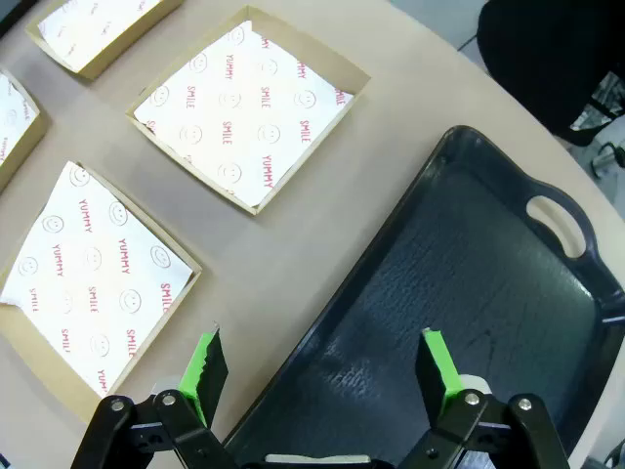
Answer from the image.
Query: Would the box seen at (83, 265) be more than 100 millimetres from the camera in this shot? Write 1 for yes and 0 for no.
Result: 1
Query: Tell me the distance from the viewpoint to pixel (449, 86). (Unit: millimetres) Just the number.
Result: 298
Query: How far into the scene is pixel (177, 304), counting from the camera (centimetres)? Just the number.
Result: 22.6
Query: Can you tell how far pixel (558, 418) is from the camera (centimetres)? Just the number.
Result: 25.7
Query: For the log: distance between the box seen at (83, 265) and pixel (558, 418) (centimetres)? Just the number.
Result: 43.6
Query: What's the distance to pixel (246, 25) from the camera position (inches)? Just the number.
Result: 10.4
